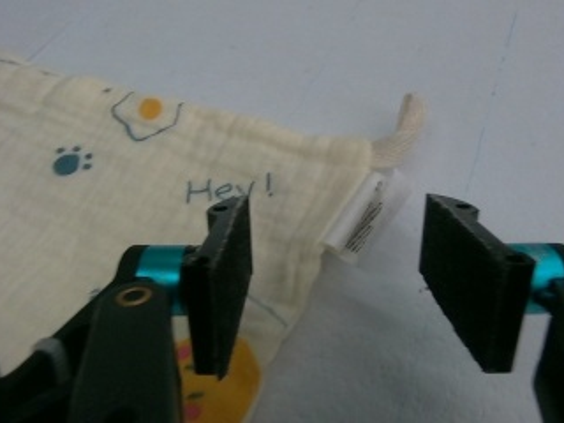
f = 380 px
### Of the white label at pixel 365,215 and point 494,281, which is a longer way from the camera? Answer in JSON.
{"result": "white label at pixel 365,215"}

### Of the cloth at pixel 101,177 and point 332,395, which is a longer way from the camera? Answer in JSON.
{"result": "cloth at pixel 101,177"}

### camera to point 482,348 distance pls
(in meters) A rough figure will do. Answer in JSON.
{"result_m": 0.07}

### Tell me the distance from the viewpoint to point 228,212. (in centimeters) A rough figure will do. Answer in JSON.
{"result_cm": 9}

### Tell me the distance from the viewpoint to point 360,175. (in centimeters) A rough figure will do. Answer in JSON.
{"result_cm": 14}

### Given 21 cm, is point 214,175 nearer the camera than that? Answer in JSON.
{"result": true}

